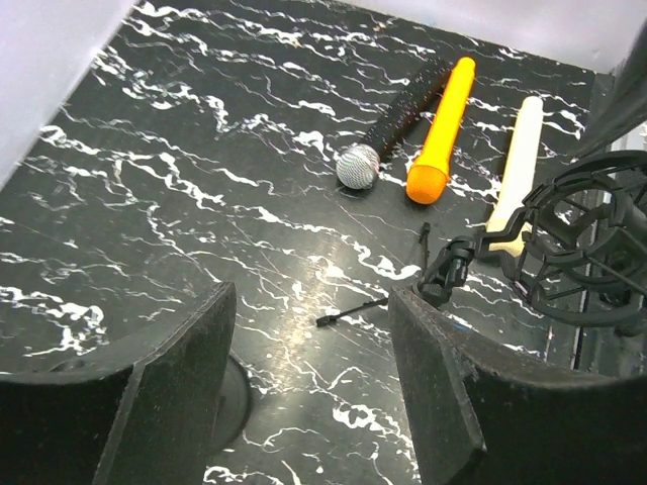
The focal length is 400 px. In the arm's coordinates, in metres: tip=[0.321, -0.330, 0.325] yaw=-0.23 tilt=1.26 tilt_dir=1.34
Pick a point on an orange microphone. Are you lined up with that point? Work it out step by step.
Orange microphone: pixel (428, 179)
Where the gripper would land if lowered straight down: (312, 368)
Error right in the image ≈ 0.135 m
Error up in the image ≈ 0.210 m
Image right, in the arm's axes = (cos(yaw), sin(yaw)) = (cos(-0.23), sin(-0.23)) = (0.974, -0.228)
Image up, in the arm's axes = (-sin(yaw), cos(yaw)) = (0.228, 0.974)
Move = error right × image right + error up × image up = 0.135 × (0.974, -0.228) + 0.210 × (0.228, 0.974) = (0.179, 0.174) m
Target = tip + move = (0.321, -0.330) + (0.179, 0.174) = (0.500, -0.156) m
Distance to move = √(0.179² + 0.174²) = 0.250 m
Lined up (within 0.02 m)? 0.250 ≥ 0.02, so no
